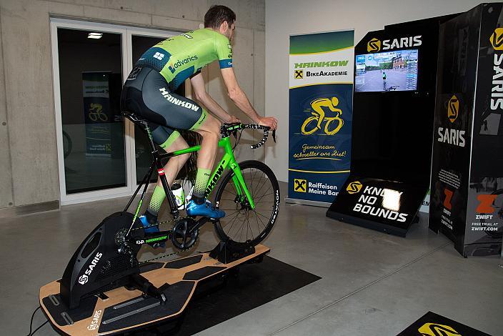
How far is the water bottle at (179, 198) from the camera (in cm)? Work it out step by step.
Endpoints: (174, 182), (183, 209)
True span ≈ 18.8 cm
Apparent span = √((183 − 174)² + (209 − 182)²) = 28 px
Focal length ≈ 430 px
Depth = focal length × true span ÷ apparent span = 430 × 18.8 ÷ 28 = 288.7 cm
